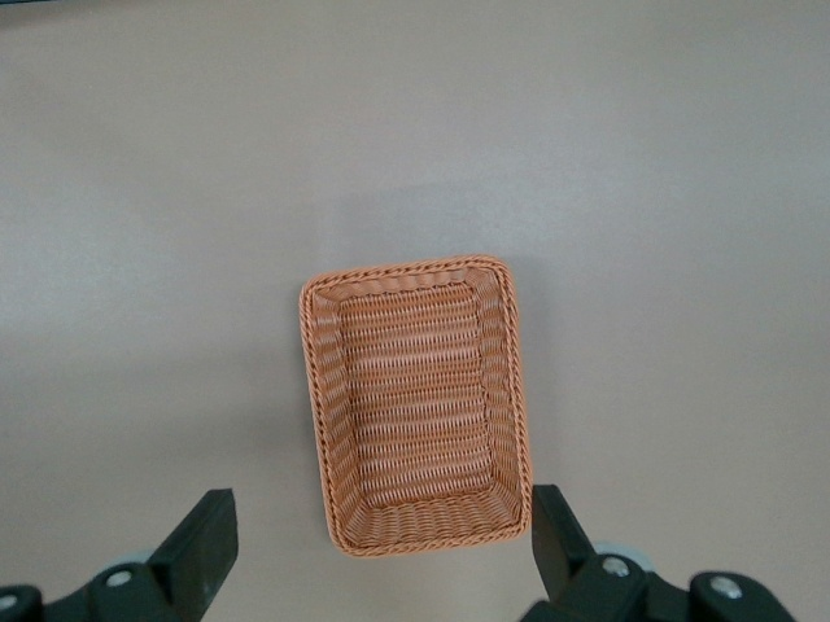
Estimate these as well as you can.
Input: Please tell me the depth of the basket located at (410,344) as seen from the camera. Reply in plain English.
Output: About 629 millimeters from the camera.
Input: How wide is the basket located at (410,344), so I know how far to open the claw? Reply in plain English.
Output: My estimate is 243 millimeters.
